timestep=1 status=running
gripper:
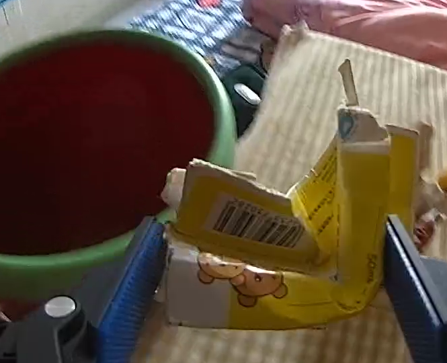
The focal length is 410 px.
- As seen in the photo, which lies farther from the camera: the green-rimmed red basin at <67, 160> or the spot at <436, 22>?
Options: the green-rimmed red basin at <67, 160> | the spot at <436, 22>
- the spot at <436, 22>
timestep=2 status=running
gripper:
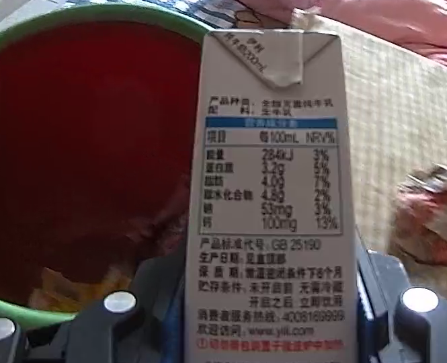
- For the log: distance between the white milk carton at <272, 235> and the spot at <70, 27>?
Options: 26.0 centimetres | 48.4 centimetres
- 26.0 centimetres
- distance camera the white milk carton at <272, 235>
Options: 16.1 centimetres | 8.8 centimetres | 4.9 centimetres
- 8.8 centimetres
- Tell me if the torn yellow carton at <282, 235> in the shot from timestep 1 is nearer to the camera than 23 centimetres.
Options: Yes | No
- Yes
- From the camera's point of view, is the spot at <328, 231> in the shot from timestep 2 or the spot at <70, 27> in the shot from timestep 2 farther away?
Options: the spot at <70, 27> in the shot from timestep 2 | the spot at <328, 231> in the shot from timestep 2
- the spot at <70, 27> in the shot from timestep 2
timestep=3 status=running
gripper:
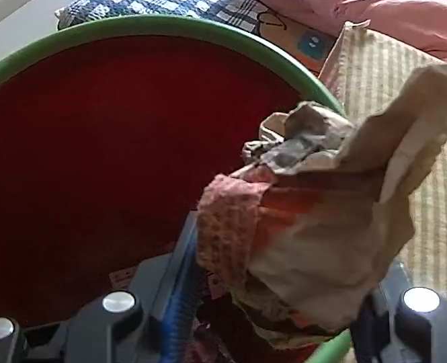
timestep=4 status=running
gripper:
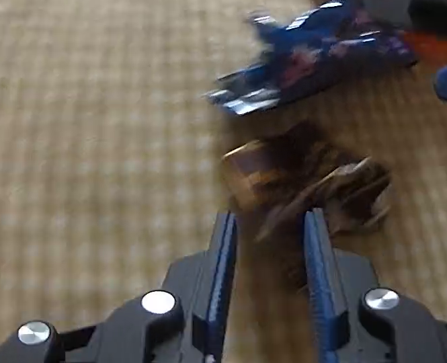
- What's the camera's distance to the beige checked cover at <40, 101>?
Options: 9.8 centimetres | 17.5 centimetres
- 17.5 centimetres
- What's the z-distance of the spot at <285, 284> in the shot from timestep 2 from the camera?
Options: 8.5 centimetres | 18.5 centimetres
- 8.5 centimetres
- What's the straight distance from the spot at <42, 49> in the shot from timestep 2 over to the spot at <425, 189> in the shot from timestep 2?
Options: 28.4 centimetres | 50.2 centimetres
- 28.4 centimetres
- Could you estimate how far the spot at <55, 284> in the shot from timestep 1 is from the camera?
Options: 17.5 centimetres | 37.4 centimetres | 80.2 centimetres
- 17.5 centimetres
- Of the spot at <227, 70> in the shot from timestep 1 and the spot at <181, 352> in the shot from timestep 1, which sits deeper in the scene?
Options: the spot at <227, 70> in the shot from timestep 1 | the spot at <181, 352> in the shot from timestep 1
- the spot at <227, 70> in the shot from timestep 1
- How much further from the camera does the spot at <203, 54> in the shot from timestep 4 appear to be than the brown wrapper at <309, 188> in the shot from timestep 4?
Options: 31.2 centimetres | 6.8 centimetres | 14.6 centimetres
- 6.8 centimetres
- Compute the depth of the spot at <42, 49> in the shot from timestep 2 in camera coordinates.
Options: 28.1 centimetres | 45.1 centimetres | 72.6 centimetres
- 28.1 centimetres
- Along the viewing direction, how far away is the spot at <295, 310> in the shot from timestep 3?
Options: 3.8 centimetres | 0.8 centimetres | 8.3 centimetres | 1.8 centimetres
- 8.3 centimetres
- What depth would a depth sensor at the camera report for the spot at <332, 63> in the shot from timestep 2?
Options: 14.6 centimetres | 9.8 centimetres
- 9.8 centimetres
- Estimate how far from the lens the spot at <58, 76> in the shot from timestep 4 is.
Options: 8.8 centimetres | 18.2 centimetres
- 18.2 centimetres
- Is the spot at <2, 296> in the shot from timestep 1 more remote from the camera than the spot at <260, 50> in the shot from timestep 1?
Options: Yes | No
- No
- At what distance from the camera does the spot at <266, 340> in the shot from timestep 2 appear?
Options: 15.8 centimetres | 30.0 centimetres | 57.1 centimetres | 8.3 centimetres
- 8.3 centimetres
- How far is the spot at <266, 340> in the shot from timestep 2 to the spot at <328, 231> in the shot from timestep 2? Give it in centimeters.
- 2.7 centimetres
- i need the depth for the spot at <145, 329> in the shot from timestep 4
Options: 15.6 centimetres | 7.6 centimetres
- 7.6 centimetres
